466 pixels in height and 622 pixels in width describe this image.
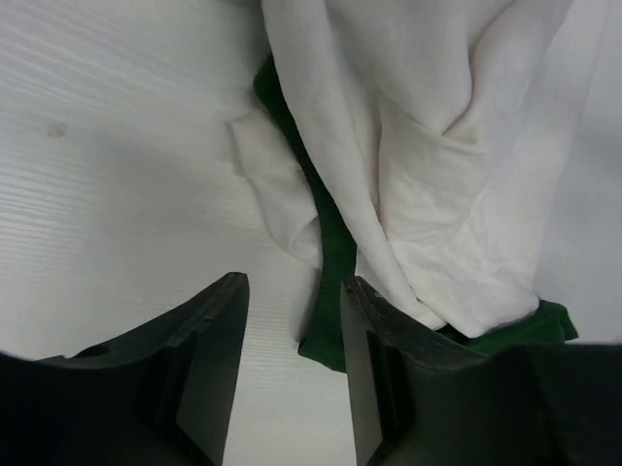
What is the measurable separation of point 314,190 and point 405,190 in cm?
4.9

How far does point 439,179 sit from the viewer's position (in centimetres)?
17.4

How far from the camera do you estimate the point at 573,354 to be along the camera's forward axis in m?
0.034

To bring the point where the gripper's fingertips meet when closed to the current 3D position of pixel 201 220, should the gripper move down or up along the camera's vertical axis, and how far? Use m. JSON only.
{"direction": "up", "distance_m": 0.027}

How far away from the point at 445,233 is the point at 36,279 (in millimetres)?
225

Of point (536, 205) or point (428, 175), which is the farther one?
point (536, 205)

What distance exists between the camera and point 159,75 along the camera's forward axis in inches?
6.65

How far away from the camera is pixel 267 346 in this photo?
0.886 ft

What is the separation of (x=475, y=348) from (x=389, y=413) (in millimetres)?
285

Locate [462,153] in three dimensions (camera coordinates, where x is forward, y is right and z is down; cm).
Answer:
(15.7, 6.4, -3.5)

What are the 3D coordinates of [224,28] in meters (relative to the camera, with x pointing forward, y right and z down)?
(0.171, -0.037, -0.096)

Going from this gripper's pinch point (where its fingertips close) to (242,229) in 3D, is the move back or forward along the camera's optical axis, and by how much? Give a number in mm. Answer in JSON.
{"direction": "forward", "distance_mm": 71}

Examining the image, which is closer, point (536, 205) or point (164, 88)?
point (164, 88)

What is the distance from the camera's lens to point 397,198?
0.628ft

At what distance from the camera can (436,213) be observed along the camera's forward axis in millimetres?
198

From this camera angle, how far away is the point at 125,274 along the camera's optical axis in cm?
20.4

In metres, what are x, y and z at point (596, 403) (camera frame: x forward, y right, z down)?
(0.031, 0.024, 0.014)

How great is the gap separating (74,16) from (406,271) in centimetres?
21.7

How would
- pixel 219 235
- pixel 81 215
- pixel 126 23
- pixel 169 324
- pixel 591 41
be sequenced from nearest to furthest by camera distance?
pixel 169 324, pixel 126 23, pixel 81 215, pixel 219 235, pixel 591 41

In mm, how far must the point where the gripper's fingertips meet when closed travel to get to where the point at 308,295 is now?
117

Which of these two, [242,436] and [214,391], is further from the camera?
[242,436]

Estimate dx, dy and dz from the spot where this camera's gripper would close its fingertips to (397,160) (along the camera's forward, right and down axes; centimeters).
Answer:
(2.7, 4.7, -5.3)

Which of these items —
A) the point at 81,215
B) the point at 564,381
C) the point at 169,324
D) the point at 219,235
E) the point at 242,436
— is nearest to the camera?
the point at 564,381

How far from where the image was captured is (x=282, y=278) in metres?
0.248

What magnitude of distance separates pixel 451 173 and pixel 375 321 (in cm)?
10.1

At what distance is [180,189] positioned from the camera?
0.642 feet

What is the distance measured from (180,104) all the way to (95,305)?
0.117 meters
